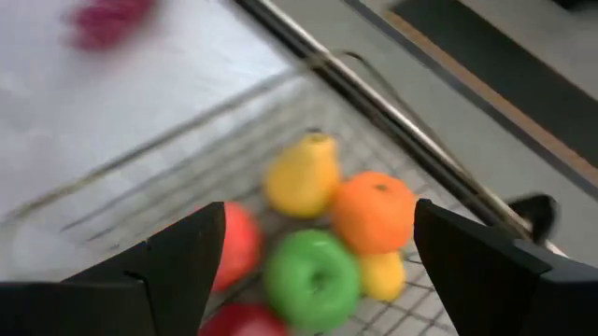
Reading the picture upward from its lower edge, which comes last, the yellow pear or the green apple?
The yellow pear
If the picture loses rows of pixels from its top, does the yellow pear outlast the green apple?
No
